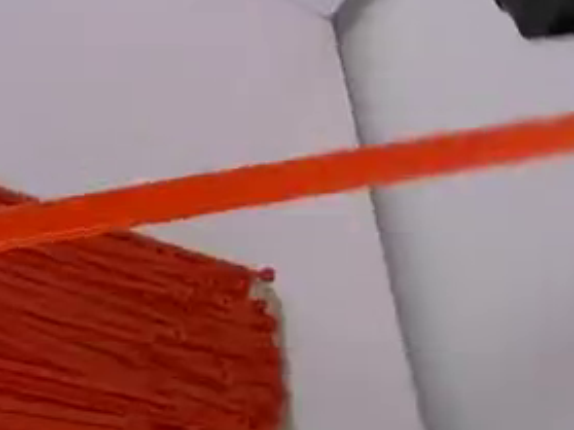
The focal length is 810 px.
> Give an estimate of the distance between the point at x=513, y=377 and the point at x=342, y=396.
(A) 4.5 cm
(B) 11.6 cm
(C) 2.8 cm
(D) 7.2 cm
(B)
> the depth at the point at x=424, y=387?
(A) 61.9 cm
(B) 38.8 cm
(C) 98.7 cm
(A)
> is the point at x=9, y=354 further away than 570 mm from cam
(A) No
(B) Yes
(A)
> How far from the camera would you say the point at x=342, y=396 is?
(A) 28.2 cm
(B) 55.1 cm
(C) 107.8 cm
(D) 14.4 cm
(B)
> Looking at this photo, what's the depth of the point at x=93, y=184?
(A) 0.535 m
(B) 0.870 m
(A)
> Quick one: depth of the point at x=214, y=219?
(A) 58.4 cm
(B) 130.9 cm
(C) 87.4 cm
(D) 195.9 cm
(A)
